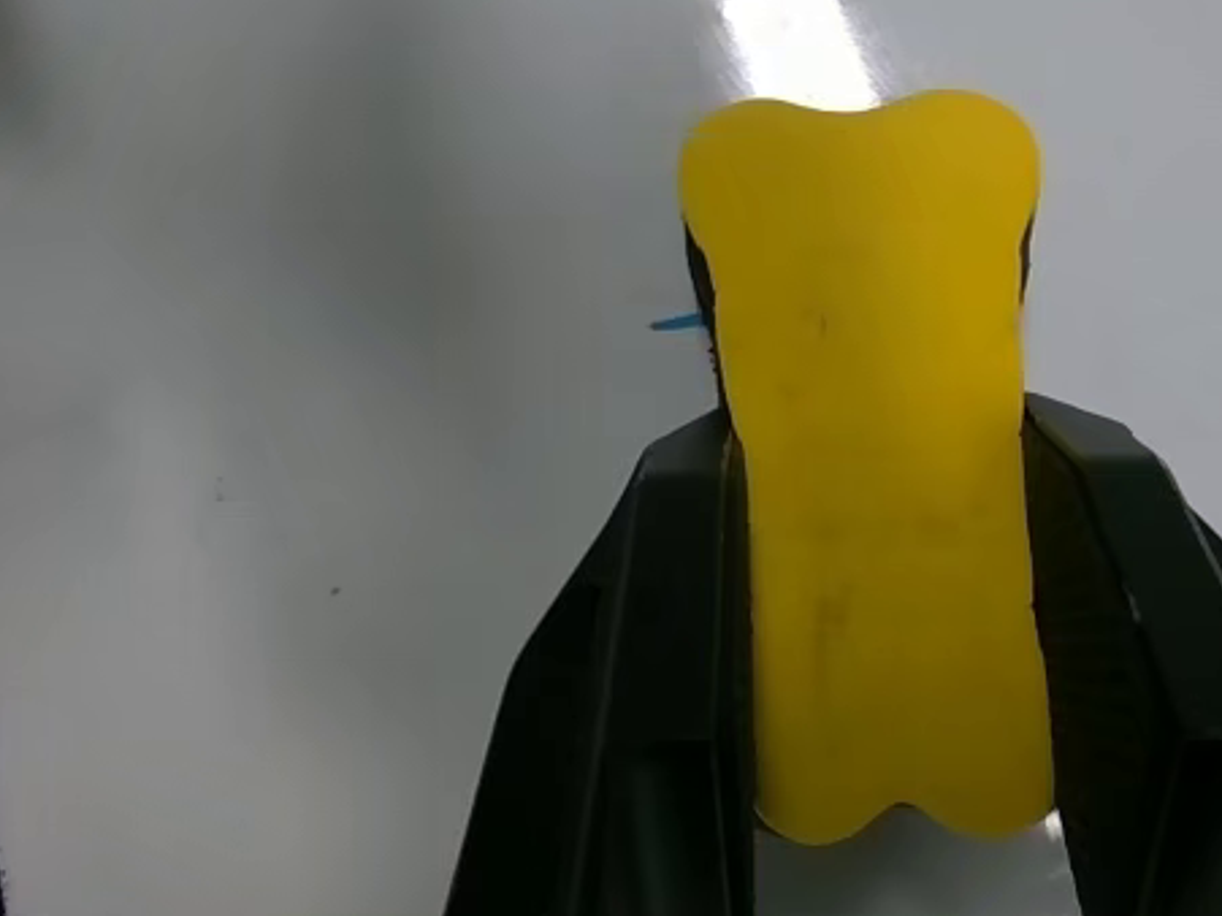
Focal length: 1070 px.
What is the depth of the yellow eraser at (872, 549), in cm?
9.3
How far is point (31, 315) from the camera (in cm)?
12.4
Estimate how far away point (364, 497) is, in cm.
12.0
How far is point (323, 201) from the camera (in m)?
0.127
